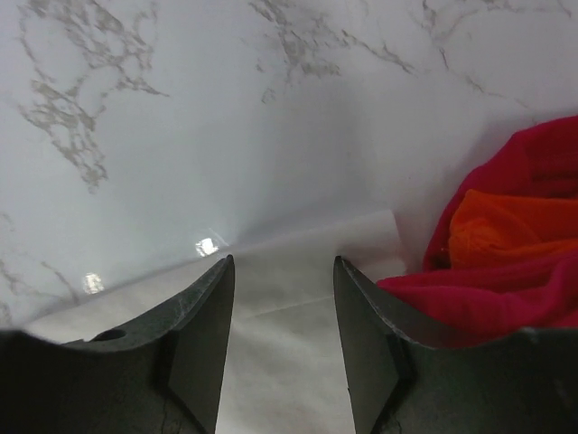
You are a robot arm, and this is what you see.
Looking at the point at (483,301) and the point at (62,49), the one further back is the point at (62,49).
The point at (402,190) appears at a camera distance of 15 cm.
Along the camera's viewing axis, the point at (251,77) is 14 cm out.
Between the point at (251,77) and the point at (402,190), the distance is 8 cm.
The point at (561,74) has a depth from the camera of 13 cm.
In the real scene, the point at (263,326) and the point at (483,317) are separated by 10 cm, point to point.
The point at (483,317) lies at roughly 10 cm from the camera.
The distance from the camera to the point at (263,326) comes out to 16 cm.
